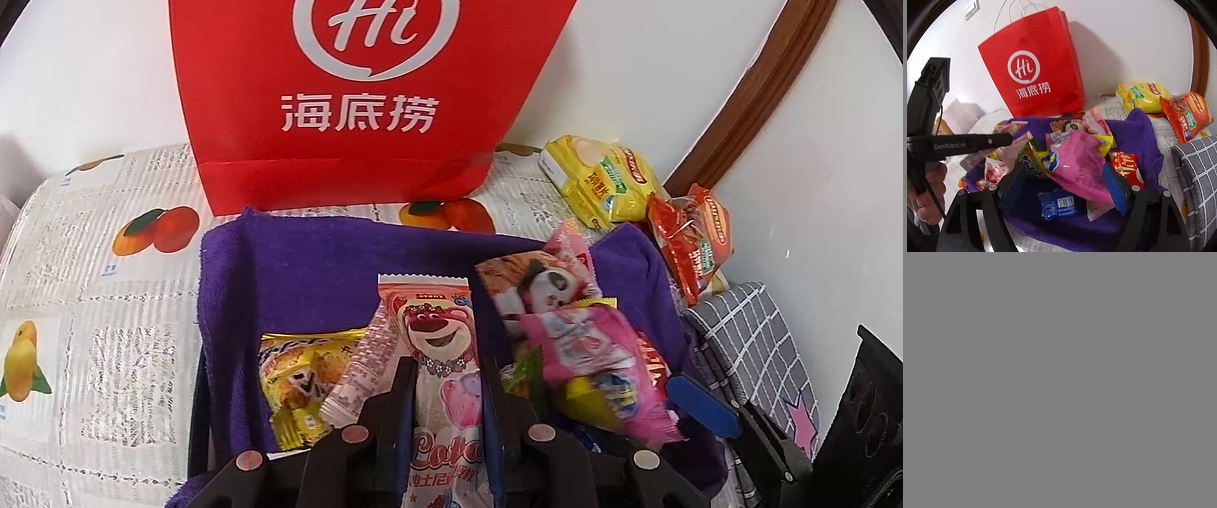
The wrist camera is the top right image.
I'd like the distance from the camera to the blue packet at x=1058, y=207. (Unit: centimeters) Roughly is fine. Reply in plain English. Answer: From where the picture was taken, the blue packet at x=1058, y=207 is about 13 cm away.
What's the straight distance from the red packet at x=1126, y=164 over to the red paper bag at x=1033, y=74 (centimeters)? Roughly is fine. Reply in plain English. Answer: Going straight from the red packet at x=1126, y=164 to the red paper bag at x=1033, y=74 covers 25 cm.
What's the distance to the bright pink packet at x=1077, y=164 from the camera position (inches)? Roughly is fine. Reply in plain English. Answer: The bright pink packet at x=1077, y=164 lies at roughly 5 in from the camera.
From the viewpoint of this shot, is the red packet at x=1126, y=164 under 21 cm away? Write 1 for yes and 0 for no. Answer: 1
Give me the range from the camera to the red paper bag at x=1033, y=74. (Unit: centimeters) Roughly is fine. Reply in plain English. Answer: Looking through the camera, the red paper bag at x=1033, y=74 is about 24 cm away.
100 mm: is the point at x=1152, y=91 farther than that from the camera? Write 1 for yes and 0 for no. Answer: 1
